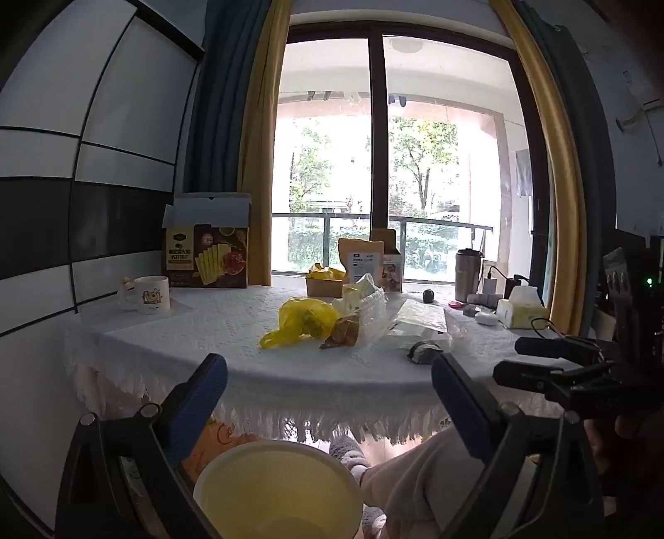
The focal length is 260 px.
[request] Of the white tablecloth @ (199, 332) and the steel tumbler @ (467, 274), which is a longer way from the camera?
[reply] The steel tumbler is further.
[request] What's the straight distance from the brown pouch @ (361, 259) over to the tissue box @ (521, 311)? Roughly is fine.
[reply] Best guess: 47 cm.
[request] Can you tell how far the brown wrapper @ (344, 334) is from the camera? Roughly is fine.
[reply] Roughly 43 cm.
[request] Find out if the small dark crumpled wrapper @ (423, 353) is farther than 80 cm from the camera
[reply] No.
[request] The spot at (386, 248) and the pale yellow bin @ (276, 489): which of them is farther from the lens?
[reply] Looks like the spot at (386, 248).
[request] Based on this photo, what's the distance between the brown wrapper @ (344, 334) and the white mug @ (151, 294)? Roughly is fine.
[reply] Around 47 cm, point to point.
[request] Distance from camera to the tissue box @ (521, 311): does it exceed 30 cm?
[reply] Yes.
